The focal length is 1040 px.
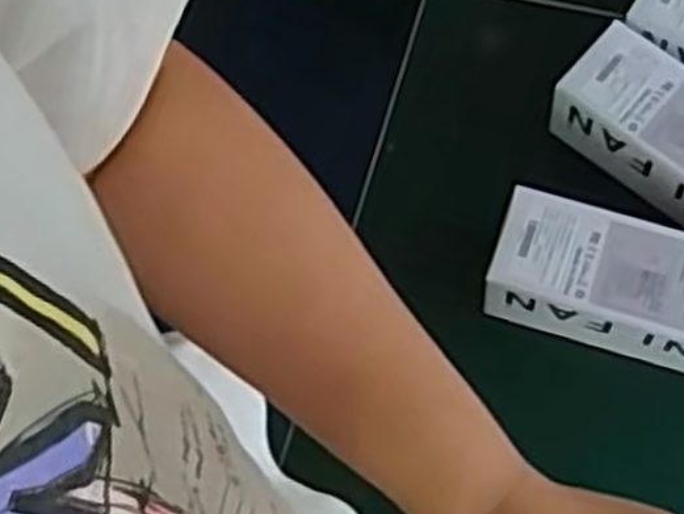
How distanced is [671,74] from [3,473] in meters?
0.500

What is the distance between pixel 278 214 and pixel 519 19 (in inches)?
14.91

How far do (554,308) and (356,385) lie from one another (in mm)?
220

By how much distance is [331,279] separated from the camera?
0.382m

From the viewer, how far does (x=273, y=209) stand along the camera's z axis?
1.260 feet

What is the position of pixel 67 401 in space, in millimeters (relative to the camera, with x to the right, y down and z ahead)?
(-52, 28, 206)

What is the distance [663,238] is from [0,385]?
44.0 centimetres

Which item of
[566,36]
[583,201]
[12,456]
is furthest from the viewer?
[566,36]

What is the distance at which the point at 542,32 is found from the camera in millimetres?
692

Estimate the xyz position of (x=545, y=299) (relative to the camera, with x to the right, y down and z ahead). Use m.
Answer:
(0.112, 0.023, 0.561)

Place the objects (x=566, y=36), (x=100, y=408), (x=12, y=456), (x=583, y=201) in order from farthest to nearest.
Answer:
1. (x=566, y=36)
2. (x=583, y=201)
3. (x=100, y=408)
4. (x=12, y=456)

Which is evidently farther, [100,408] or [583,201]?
[583,201]

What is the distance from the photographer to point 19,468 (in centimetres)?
19.4

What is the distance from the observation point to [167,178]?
381 millimetres

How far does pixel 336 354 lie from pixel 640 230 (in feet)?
0.845

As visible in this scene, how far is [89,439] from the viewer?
0.209 metres

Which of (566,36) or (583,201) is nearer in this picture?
(583,201)

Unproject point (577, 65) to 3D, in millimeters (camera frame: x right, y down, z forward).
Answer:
(142, -116, 613)

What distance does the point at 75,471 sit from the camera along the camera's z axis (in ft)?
0.670

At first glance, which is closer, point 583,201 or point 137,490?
point 137,490

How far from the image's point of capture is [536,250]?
569mm

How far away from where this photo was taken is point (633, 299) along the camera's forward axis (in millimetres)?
551

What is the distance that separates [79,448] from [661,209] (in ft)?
1.564
